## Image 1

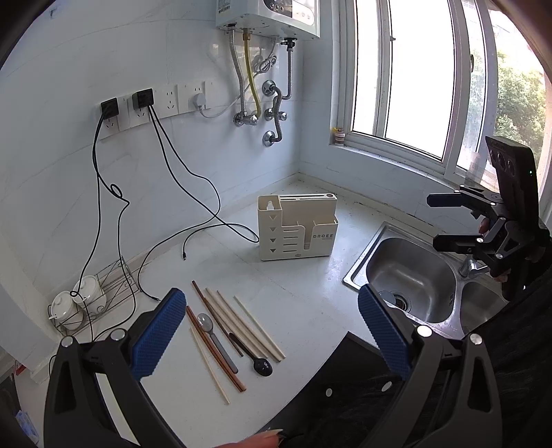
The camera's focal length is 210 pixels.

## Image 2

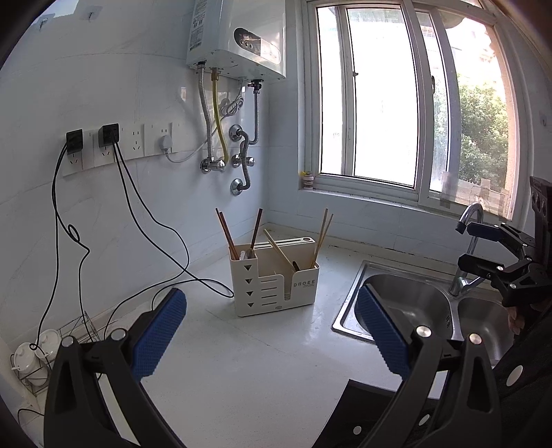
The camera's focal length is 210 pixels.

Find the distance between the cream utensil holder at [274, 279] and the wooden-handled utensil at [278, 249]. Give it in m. 0.070m
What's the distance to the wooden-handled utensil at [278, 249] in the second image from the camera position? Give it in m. 0.490m
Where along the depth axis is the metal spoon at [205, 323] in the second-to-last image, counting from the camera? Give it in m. 0.427m
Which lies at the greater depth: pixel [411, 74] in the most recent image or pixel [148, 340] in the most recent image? pixel [411, 74] in the most recent image
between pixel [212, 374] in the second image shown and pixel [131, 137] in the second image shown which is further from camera pixel [131, 137] in the second image shown
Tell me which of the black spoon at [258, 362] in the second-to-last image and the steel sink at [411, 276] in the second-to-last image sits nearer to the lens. the black spoon
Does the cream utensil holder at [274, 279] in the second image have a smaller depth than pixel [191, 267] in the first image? yes
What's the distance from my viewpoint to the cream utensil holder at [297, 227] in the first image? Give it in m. 0.535m
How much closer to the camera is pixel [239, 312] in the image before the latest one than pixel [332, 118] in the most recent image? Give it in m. 0.337m
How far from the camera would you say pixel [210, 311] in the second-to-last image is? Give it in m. 0.461m
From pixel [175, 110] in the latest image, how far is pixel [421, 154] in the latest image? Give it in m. 0.847m
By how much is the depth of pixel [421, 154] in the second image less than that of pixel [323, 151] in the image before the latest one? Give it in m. 0.265m
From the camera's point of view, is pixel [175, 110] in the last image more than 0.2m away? yes
